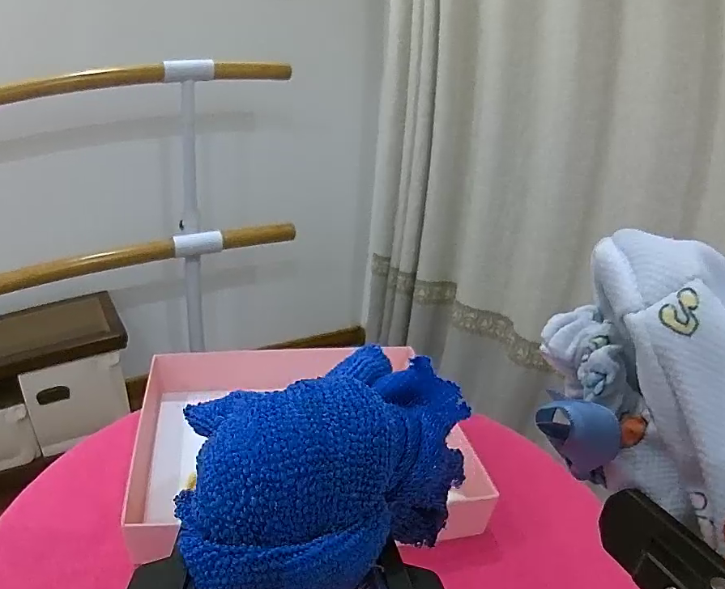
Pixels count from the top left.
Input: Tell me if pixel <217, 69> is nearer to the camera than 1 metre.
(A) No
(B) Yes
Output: A
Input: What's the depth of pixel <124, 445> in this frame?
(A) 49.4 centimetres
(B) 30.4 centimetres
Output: A
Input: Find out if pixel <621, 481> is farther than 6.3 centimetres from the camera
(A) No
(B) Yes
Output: B
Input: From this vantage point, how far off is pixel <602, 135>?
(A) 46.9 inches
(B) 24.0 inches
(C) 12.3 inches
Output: A
